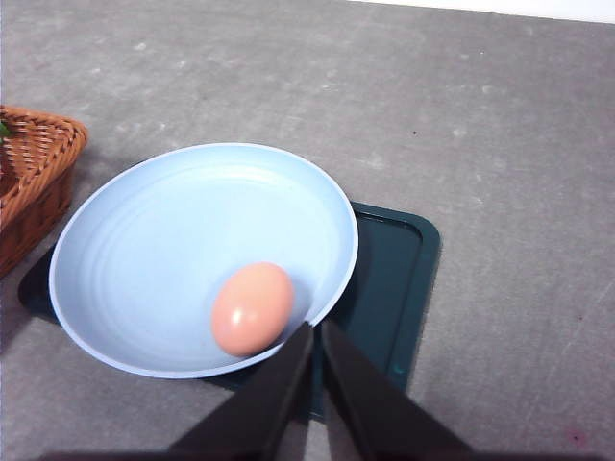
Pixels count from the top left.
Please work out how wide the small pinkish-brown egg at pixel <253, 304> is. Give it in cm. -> about 4.2 centimeters
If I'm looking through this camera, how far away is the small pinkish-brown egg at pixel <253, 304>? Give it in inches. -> about 9.5 inches
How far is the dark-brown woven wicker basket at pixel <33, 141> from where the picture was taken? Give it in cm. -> about 34.9 centimeters
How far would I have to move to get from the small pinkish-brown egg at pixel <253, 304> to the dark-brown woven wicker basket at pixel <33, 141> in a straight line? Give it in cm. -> about 24.7 centimeters
